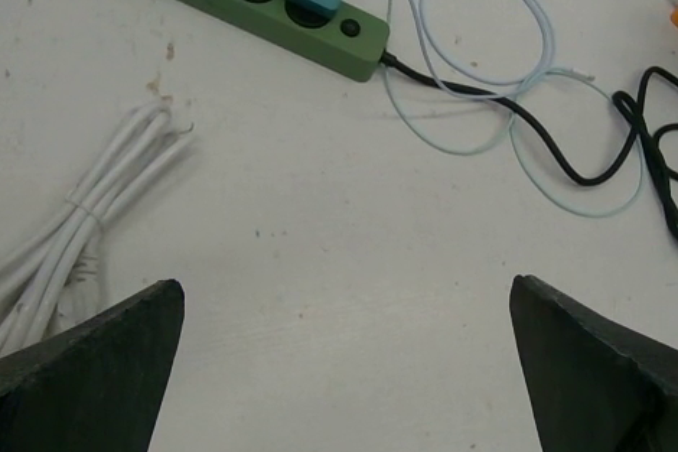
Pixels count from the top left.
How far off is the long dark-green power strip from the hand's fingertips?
~12.5 inches
